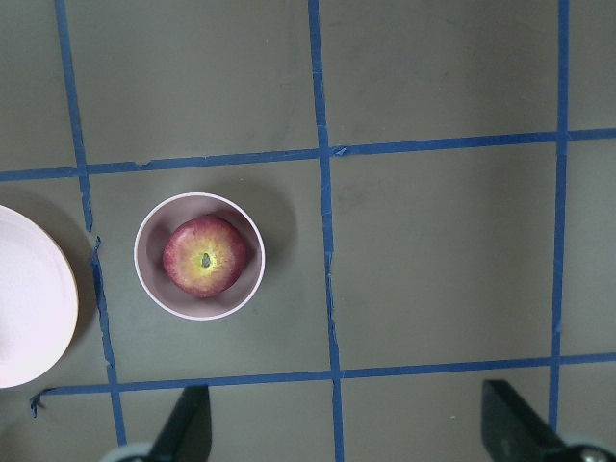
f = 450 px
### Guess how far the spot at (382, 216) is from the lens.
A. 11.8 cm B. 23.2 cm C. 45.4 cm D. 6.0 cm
C

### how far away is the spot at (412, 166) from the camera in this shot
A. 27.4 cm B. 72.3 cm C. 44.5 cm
C

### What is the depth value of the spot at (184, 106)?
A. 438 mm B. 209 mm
A

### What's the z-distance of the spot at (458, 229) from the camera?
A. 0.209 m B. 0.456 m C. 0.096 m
B

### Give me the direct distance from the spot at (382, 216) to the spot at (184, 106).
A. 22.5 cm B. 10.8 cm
A

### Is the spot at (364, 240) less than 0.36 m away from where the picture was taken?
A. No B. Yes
A

